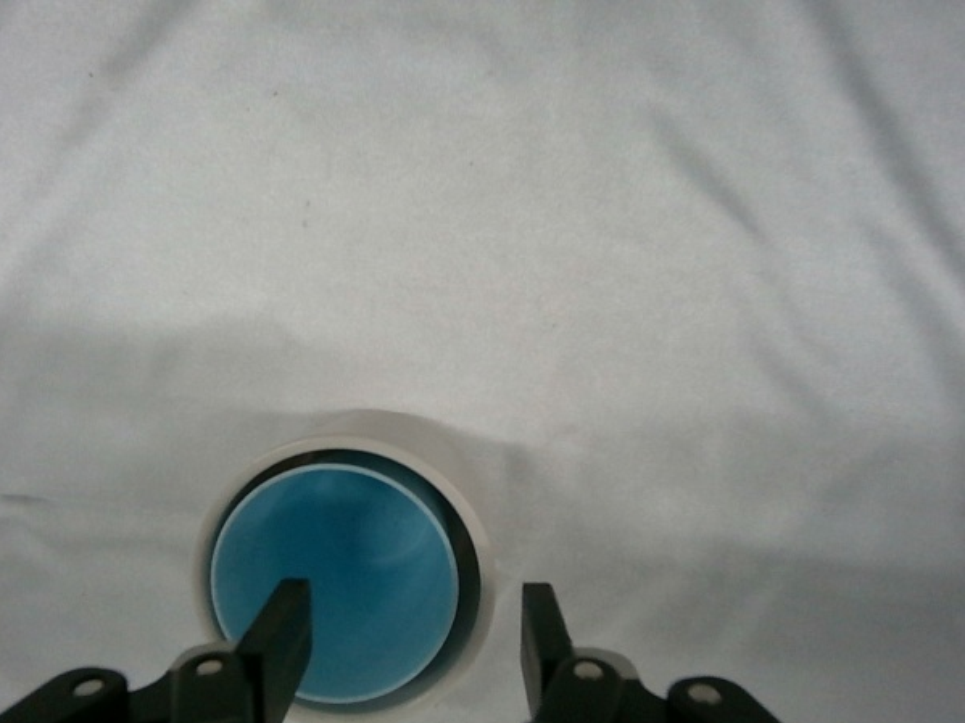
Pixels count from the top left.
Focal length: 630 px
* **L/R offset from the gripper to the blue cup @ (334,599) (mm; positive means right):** -27
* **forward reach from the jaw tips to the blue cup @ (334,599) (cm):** 3.0
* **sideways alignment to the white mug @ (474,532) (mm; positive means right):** +16
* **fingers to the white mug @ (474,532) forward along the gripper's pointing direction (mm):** 25
